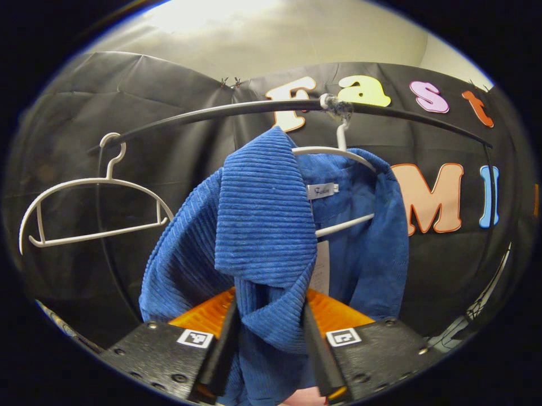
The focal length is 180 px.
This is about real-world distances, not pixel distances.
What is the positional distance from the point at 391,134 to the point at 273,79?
25.74 inches

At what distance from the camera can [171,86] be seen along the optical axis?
21.05 inches

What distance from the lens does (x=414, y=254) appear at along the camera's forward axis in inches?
18.82

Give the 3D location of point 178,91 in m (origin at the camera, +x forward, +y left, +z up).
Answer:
(0.569, 0.406, 0.562)

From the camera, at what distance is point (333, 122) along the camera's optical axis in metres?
0.618

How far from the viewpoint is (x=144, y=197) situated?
19.53 inches

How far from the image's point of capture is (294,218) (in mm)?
98

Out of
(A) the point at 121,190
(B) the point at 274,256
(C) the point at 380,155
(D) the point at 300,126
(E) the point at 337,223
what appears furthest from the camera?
(D) the point at 300,126

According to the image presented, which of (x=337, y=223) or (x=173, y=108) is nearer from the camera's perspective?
(x=337, y=223)

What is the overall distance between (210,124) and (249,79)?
0.426 meters

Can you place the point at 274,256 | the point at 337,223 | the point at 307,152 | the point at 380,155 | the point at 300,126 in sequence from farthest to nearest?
1. the point at 300,126
2. the point at 380,155
3. the point at 337,223
4. the point at 307,152
5. the point at 274,256

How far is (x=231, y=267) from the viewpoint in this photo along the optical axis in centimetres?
8.3

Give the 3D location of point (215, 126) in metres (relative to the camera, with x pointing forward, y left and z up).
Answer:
(0.749, 0.260, 0.413)

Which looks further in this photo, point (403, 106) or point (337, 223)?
point (403, 106)

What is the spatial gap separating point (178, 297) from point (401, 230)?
0.808ft

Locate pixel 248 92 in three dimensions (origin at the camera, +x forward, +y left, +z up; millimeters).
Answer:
(796, 117, 677)

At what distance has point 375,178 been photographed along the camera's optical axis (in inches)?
8.72

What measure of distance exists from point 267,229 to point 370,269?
0.193m

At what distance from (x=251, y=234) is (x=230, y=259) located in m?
0.018

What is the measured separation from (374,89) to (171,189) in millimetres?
937

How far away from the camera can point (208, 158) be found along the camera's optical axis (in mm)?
711

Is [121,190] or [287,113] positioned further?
[287,113]

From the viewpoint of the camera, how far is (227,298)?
10.2 centimetres
